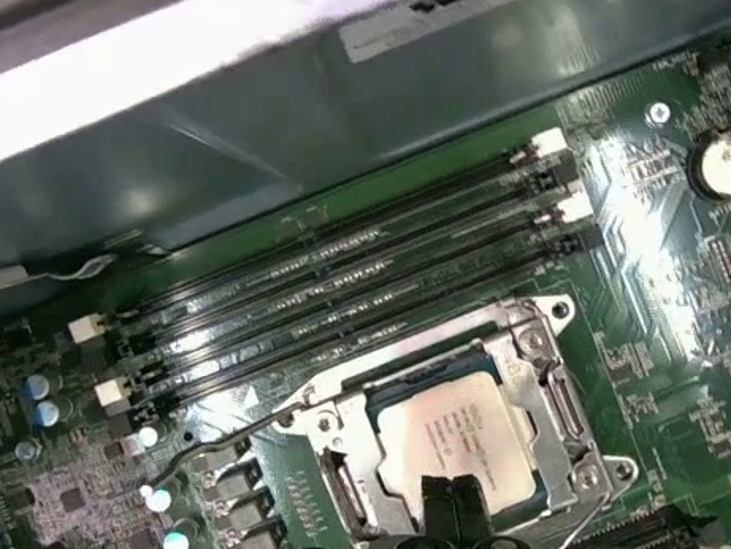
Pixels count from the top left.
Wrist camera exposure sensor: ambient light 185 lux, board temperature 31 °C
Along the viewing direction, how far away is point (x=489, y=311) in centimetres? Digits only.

19.7

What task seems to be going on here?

Installing or removing a computer processor

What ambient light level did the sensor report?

185 lux

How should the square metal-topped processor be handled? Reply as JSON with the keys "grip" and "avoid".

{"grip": "hold it lightly by its edges and lift it straight up", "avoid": "touching the contacts underneath or dragging it across the socket"}

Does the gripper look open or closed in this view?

Closed, or nearly closed

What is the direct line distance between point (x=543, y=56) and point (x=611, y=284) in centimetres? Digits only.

8.4

